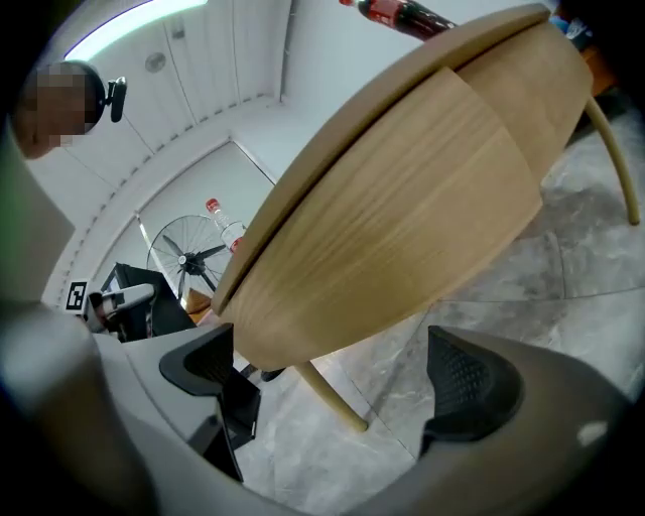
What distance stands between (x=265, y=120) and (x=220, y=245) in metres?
1.958

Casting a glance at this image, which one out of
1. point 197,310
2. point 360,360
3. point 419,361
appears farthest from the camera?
point 197,310

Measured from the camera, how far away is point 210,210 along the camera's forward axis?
30.2cm

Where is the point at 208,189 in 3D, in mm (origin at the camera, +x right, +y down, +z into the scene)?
(-1432, -774, 1514)

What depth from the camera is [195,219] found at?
0.974 m

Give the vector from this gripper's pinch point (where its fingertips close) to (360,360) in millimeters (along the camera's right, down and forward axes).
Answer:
(143, 365, 408)

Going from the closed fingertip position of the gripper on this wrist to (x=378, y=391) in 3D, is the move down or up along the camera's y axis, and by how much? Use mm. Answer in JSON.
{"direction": "down", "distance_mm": 354}

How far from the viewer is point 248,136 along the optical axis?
1.566m

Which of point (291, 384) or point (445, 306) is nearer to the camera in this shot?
point (445, 306)

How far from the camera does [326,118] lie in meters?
1.653

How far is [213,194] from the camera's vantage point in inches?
59.84

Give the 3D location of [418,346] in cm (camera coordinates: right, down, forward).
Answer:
(28.6, 28.5, 38.1)

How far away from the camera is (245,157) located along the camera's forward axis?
5.596 feet

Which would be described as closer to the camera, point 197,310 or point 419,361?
point 419,361

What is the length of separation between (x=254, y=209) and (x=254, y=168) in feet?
1.974

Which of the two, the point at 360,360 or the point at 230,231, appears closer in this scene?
the point at 230,231

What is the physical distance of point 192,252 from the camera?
0.922 metres

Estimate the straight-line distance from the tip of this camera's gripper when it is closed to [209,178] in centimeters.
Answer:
227.6

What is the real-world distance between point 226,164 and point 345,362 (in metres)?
2.382

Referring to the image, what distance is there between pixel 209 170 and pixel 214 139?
495 mm

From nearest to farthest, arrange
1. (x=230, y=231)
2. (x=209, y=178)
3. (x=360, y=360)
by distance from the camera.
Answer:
(x=230, y=231), (x=360, y=360), (x=209, y=178)

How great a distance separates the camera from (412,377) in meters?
0.314

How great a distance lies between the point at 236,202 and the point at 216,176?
1.694ft

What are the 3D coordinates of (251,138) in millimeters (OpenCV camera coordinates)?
(-947, -1473, 1569)

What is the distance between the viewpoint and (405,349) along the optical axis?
1.342 ft

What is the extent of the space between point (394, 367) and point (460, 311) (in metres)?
0.263

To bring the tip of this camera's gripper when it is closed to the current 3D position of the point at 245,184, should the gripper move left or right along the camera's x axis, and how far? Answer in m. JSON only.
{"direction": "left", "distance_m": 0.960}
